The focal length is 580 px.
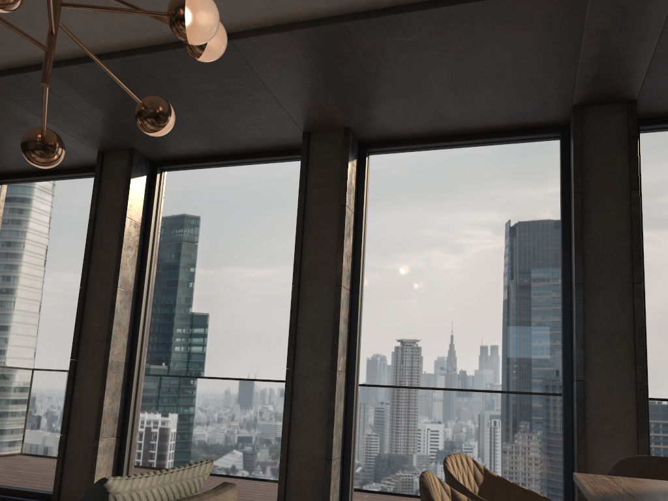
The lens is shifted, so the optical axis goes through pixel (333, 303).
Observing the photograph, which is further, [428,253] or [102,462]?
[102,462]

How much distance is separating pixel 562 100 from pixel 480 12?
110cm

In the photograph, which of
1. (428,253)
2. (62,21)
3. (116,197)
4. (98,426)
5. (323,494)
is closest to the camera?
(62,21)

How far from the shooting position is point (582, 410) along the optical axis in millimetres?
3467

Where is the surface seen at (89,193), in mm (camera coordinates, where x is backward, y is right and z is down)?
(-5340, -2270, -1019)

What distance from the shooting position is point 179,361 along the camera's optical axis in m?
4.73

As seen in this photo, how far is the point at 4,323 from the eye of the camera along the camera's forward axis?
5.38m

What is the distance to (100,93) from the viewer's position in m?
4.00

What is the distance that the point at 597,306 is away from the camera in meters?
3.57

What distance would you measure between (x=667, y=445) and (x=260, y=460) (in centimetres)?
275

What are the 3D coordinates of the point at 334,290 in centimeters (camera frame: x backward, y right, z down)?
(-413, 1, -9)

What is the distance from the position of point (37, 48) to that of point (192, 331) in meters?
2.26

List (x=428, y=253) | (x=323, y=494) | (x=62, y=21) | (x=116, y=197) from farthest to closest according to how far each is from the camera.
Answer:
(x=116, y=197), (x=428, y=253), (x=323, y=494), (x=62, y=21)

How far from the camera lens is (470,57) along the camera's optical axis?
11.0ft

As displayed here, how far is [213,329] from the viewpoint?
468 cm

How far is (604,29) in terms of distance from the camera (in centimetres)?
303

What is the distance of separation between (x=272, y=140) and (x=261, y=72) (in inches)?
38.3

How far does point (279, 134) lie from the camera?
4.46 m

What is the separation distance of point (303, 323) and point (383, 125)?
1.57m

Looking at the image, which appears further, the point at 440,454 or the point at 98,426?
the point at 98,426

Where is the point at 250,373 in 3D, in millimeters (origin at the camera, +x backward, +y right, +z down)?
(-4514, -652, 550)

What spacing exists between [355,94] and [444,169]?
0.93m

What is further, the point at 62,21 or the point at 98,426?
the point at 98,426
